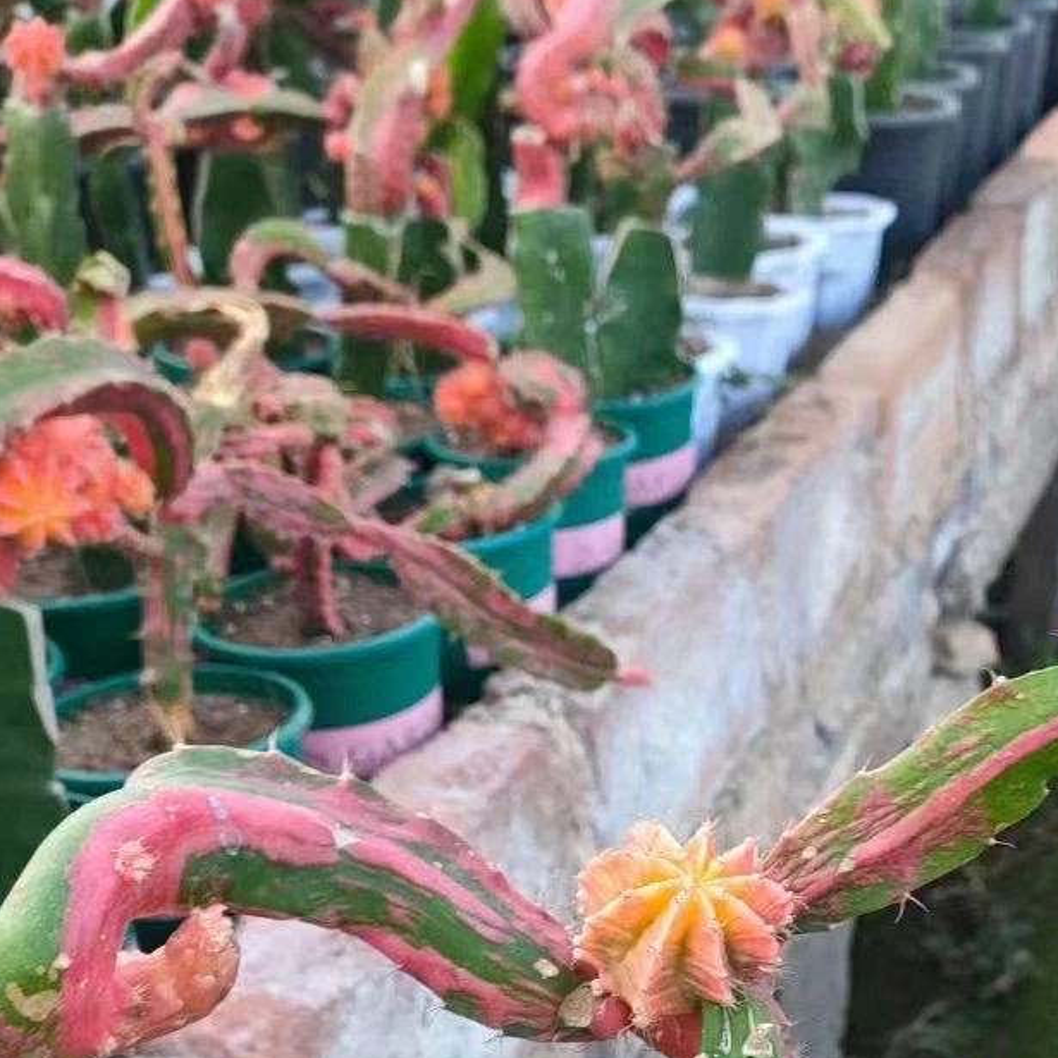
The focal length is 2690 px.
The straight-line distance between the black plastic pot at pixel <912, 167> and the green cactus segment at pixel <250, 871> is 36.1 inches.
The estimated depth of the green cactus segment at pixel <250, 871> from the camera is 17.7 inches.
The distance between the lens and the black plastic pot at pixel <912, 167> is 50.7 inches.
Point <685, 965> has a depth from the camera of 17.9 inches.
